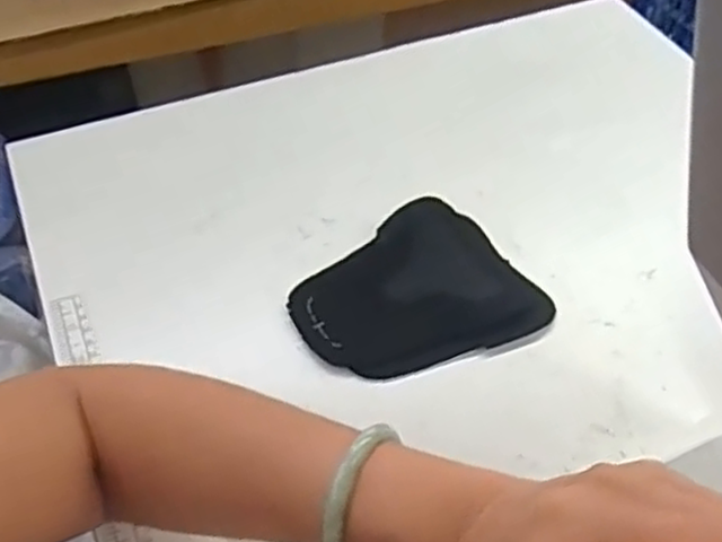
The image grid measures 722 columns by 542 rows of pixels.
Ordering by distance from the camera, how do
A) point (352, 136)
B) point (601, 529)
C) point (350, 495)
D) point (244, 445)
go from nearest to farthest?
point (601, 529), point (350, 495), point (244, 445), point (352, 136)

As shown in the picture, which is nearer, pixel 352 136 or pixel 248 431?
pixel 248 431

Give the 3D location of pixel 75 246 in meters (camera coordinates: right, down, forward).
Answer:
(-0.187, -0.016, 0.534)

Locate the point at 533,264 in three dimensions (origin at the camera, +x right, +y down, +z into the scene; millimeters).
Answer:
(110, -4, 532)

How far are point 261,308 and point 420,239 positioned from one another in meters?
0.109

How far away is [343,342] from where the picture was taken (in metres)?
0.485

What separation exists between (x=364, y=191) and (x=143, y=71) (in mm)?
311

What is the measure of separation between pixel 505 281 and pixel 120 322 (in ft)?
0.781

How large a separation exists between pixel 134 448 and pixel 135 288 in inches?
7.01

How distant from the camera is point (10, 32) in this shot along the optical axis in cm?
68.1

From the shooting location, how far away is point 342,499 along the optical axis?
316 millimetres

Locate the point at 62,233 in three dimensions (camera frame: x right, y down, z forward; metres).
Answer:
(-0.199, -0.025, 0.544)

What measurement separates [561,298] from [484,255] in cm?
5.4

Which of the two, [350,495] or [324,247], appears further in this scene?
[324,247]

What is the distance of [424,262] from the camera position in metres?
0.514

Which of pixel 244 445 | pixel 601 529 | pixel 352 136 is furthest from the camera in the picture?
pixel 352 136

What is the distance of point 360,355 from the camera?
18.94 inches

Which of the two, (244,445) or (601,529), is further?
(244,445)

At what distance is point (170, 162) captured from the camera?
0.589 meters

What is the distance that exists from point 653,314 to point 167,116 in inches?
14.64

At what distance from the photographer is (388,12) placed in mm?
801

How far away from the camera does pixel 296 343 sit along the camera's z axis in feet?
1.606

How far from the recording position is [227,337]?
495mm
